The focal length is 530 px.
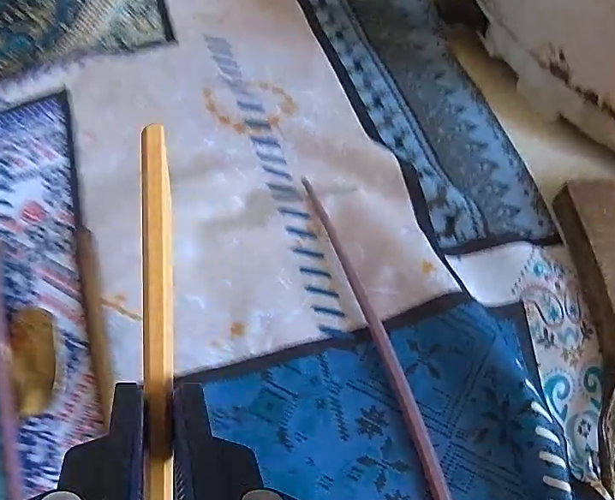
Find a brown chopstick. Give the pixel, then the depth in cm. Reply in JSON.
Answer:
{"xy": [96, 313], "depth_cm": 21.9}

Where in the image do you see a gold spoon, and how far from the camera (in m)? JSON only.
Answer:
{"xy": [36, 360], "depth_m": 0.199}

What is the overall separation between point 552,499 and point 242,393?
14.1 centimetres

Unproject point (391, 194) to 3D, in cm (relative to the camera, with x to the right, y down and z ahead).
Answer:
(4.2, -2.7, 26.2)

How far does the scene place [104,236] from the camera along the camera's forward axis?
24.0 centimetres

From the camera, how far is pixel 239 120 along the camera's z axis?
0.930ft

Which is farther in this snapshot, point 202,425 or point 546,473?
point 546,473

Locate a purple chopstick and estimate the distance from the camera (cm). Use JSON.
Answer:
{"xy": [397, 372], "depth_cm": 21.7}

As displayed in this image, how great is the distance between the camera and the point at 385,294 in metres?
0.234

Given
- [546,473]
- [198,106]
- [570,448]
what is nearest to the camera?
[546,473]

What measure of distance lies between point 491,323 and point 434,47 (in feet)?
0.642

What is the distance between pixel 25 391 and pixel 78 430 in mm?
29

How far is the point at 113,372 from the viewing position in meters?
0.208

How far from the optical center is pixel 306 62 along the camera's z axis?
1.036 feet

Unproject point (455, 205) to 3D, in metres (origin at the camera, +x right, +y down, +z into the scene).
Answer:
(0.075, -0.022, 0.258)

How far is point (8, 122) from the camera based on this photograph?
0.278 m

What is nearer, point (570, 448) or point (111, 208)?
point (570, 448)

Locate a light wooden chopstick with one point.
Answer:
(156,263)

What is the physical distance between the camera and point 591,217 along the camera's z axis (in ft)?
0.832

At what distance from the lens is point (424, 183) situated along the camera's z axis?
0.858 feet

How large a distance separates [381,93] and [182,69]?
12.1 centimetres
